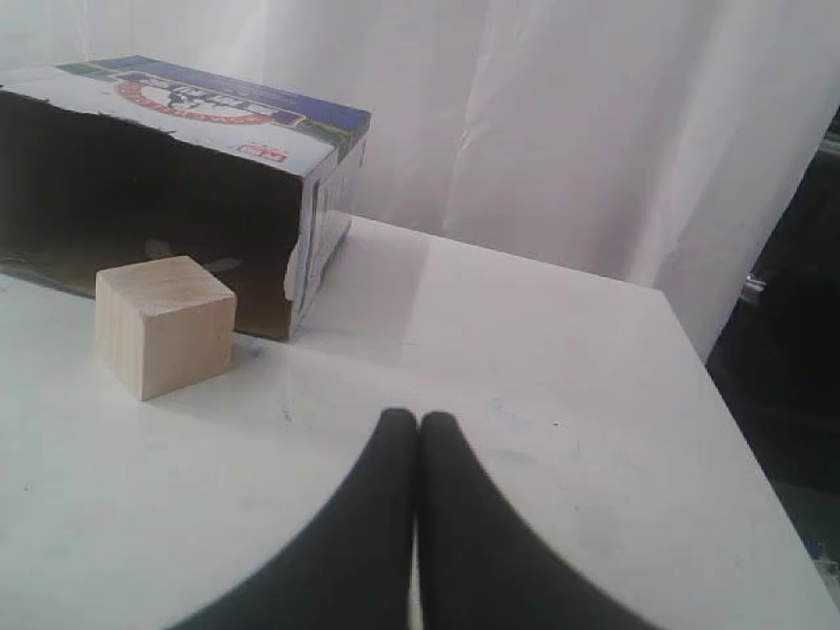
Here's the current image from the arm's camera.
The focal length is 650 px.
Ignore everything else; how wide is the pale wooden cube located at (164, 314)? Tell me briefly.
Roughly 8.8 cm.
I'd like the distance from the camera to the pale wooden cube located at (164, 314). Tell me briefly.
Estimated at 37.8 cm.
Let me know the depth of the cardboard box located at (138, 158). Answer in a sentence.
I'd estimate 62.6 cm.
